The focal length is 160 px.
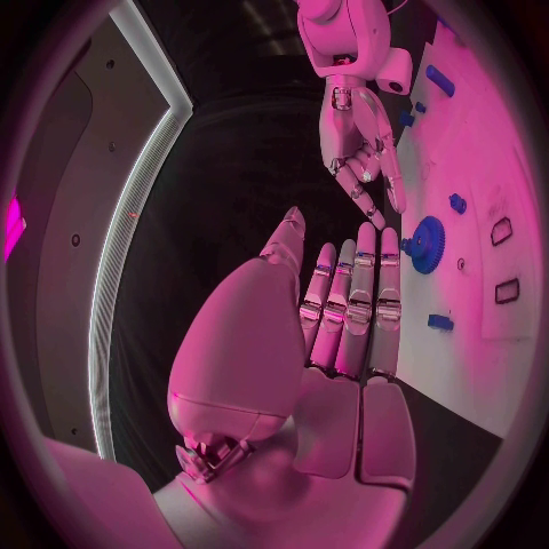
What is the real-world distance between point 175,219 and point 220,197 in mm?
306

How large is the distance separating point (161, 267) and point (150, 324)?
0.839ft

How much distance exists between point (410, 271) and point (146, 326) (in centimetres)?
105.1

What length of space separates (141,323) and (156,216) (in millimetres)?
545

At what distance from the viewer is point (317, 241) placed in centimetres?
54.0

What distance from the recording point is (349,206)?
53.8 centimetres

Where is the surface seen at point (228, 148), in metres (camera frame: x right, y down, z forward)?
(-0.294, -0.601, 0.780)

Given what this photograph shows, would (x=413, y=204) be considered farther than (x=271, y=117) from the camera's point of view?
No

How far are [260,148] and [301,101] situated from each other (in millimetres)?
431

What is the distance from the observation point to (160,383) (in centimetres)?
56.5

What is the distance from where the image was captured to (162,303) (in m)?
0.65

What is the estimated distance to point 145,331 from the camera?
643mm

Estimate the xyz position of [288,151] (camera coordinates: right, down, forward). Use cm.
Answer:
(5.3, -47.9, 66.7)

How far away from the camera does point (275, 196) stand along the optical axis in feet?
2.05

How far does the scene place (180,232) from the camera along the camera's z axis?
0.72m

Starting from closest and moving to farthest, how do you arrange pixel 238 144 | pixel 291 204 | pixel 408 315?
pixel 408 315, pixel 291 204, pixel 238 144

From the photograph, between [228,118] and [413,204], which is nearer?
[413,204]

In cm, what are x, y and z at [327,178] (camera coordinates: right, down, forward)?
(20.8, -32.0, 58.6)

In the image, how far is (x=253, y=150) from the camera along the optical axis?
28.50 inches

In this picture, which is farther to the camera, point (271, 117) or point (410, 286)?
point (271, 117)

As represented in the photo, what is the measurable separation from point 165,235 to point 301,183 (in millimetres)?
767

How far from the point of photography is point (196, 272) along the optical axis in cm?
64.0

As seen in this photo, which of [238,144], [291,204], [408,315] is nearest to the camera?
[408,315]
